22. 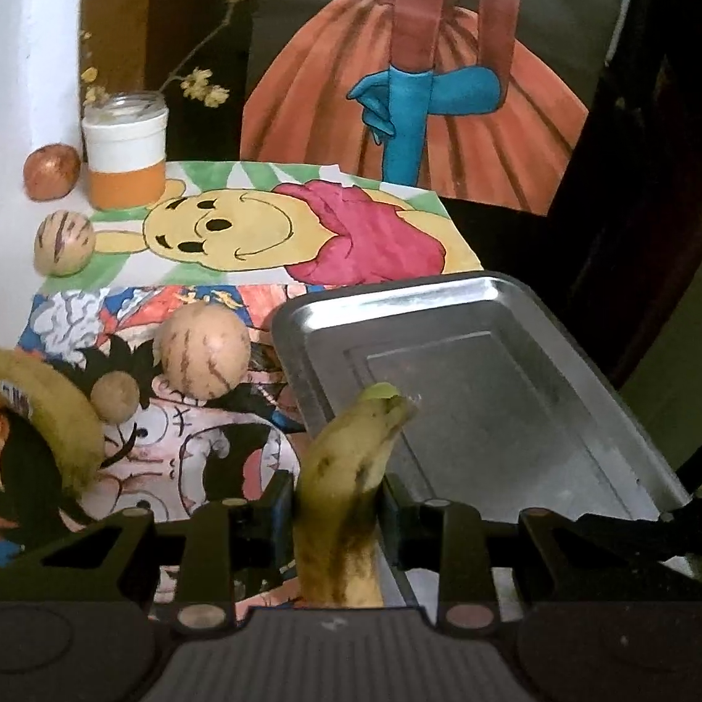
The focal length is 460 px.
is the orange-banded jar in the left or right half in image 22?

Left

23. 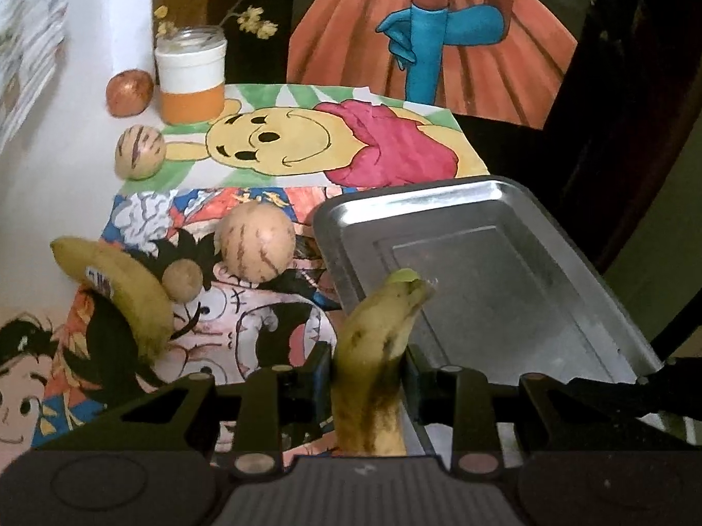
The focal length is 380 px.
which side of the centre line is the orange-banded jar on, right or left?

Left

